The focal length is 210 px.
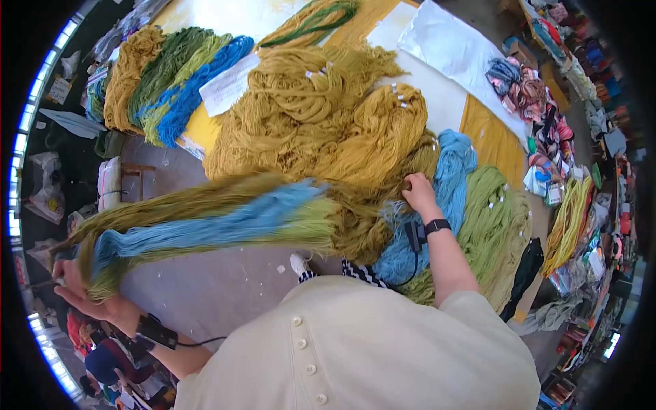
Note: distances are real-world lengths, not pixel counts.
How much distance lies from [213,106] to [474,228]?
96.0 cm

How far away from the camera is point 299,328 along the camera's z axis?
205 millimetres

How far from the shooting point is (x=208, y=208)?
12.22 inches

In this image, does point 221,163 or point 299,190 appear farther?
point 221,163

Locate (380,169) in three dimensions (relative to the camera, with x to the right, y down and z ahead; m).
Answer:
(0.136, -0.104, 0.557)

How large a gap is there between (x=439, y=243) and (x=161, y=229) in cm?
48.4

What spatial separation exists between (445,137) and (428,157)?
0.102 metres

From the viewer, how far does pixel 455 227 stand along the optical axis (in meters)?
0.546

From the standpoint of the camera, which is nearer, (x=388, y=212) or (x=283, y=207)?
(x=283, y=207)

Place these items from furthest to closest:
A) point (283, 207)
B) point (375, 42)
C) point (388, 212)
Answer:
1. point (375, 42)
2. point (388, 212)
3. point (283, 207)

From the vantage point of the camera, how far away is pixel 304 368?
0.160 meters

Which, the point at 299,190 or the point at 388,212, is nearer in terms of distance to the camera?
the point at 299,190

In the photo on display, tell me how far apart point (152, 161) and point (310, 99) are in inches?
61.12

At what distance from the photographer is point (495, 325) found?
150 mm

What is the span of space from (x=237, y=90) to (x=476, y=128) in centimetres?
90.7

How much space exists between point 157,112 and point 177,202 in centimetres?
64.6

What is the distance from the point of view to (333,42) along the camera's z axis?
61.1 cm

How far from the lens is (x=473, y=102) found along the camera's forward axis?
2.052 ft

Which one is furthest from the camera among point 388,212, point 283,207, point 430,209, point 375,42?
point 375,42

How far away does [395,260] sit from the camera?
0.553 metres

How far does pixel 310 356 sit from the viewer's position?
17.2 centimetres

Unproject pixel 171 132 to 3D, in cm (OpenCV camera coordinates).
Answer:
(-59.5, -28.4, 58.2)

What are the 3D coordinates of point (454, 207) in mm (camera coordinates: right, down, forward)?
(373, -1, 557)
